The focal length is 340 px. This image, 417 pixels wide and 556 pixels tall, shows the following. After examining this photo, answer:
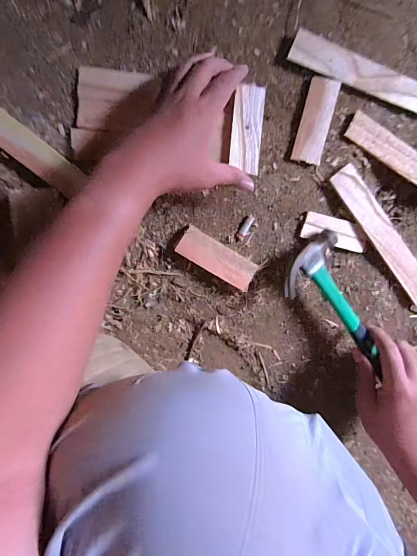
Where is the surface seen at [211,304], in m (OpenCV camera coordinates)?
(0.004, 0.033, 0.450)

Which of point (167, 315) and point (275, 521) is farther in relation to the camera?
point (167, 315)

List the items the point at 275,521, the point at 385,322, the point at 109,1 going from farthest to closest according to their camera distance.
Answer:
the point at 385,322 → the point at 109,1 → the point at 275,521

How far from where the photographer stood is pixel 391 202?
0.458 meters

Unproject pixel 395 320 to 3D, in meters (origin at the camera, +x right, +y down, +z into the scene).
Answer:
(0.264, 0.059, 0.482)

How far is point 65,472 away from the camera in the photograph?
242 millimetres

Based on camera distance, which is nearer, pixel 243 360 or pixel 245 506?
pixel 245 506

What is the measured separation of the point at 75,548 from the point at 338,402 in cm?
38.3

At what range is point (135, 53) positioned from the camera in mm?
388

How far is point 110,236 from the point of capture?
284 millimetres

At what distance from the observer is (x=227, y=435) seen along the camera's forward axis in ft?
0.874

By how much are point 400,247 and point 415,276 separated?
0.047m

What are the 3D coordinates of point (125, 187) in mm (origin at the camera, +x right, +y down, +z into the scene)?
(-71, -78, 292)

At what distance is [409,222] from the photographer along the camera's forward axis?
1.510 ft

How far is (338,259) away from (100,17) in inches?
16.09

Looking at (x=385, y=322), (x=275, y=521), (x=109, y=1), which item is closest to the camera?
(x=275, y=521)

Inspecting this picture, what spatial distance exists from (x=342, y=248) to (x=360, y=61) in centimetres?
23.0

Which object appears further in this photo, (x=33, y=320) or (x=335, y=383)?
(x=335, y=383)

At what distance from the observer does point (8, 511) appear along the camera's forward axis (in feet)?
0.704

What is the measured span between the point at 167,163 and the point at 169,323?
0.215m

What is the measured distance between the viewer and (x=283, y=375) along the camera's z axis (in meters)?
0.484

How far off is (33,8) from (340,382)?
595 millimetres

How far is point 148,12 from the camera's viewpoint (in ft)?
1.247
